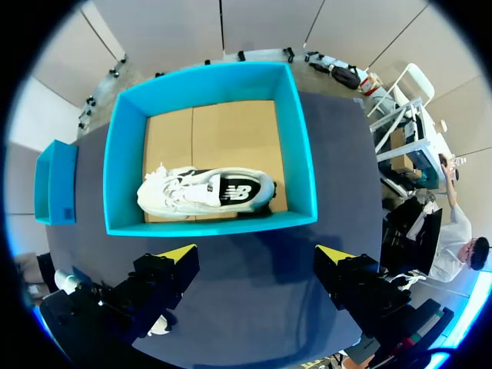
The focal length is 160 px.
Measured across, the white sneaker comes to 7.5 centimeters.
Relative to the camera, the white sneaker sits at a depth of 25.2 centimeters.
